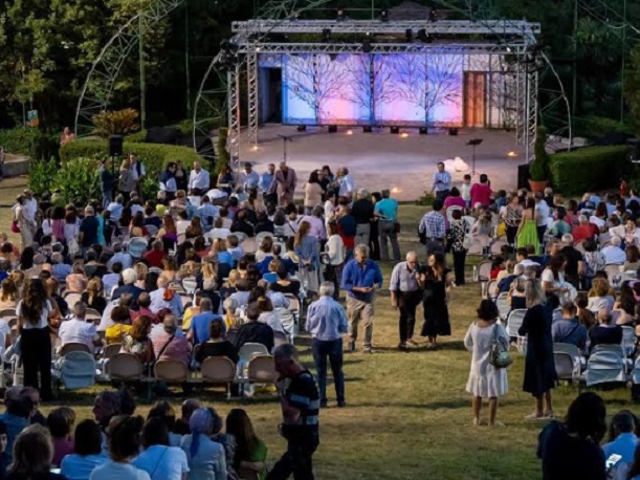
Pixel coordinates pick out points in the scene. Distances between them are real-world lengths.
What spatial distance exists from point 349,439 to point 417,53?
2516 centimetres

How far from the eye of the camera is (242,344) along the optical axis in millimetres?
17924

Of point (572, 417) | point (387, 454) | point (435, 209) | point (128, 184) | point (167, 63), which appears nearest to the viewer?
point (572, 417)

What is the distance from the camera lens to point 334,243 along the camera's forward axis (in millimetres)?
23568

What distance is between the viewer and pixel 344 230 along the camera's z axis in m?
24.3

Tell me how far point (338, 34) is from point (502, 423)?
83.9ft

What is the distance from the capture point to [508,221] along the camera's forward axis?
25.7 meters

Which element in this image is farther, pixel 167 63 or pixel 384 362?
pixel 167 63

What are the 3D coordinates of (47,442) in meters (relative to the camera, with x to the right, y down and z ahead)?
(-1.55, 1.16, 10.30)

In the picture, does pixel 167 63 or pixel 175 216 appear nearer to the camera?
pixel 175 216

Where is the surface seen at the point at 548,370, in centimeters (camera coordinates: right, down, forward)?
(216, 123, 1691)

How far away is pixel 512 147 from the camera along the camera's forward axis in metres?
39.0

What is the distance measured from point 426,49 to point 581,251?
15361 millimetres

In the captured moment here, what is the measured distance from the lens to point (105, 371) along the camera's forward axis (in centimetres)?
1783

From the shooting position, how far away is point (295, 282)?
2124 centimetres

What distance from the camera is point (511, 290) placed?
66.9ft

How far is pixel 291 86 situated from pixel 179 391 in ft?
79.2

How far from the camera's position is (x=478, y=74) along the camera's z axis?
41.9 metres

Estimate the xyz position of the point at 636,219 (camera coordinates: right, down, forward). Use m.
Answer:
(4.50, -0.29, 25.40)

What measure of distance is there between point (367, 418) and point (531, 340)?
1849 millimetres

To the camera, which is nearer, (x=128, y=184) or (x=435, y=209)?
(x=435, y=209)

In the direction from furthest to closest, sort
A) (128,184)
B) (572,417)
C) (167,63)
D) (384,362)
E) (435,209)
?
(167,63) → (128,184) → (435,209) → (384,362) → (572,417)

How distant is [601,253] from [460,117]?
18.8 metres
